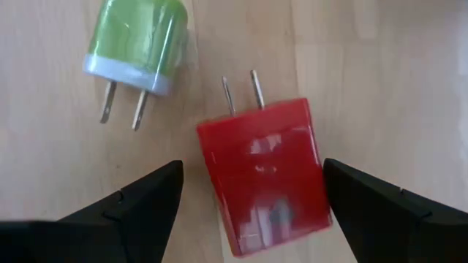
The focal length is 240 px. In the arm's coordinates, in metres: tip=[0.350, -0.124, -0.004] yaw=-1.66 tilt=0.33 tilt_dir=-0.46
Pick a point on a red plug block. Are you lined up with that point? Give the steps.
Red plug block: pixel (259, 147)
Spot straight below the gripper: (255, 170)
Gap right in the image ≈ -0.003 m
Gap up in the image ≈ 0.013 m
Image right, in the arm's axes = (cos(yaw), sin(yaw)) = (cos(-1.66), sin(-1.66)) = (-0.089, -0.996)
Image up, in the arm's axes = (-sin(yaw), cos(yaw)) = (0.996, -0.089)
Move = gap right × image right + gap up × image up = -0.003 × (-0.089, -0.996) + 0.013 × (0.996, -0.089) = (0.013, 0.002) m
Goal = tip + move = (0.350, -0.124) + (0.013, 0.002) = (0.363, -0.122) m
Length of the move = √(0.013² + 0.002²) = 0.013 m
Lined up (within 0.02 m)? 0.013 < 0.02, so yes
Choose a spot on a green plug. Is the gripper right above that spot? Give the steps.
Green plug: pixel (134, 55)
Spot straight below the gripper: (255, 170)
Gap right in the image ≈ -0.047 m
Gap up in the image ≈ 0.045 m
Image right, in the arm's axes = (cos(yaw), sin(yaw)) = (cos(-1.66), sin(-1.66)) = (-0.089, -0.996)
Image up, in the arm's axes = (-sin(yaw), cos(yaw)) = (0.996, -0.089)
Move = gap right × image right + gap up × image up = -0.047 × (-0.089, -0.996) + 0.045 × (0.996, -0.089) = (0.049, 0.043) m
Goal = tip + move = (0.350, -0.124) + (0.049, 0.043) = (0.399, -0.081) m
Length of the move = √(0.049² + 0.043²) = 0.065 m
Lined up (within 0.02 m)? 0.065 ≥ 0.02, so no
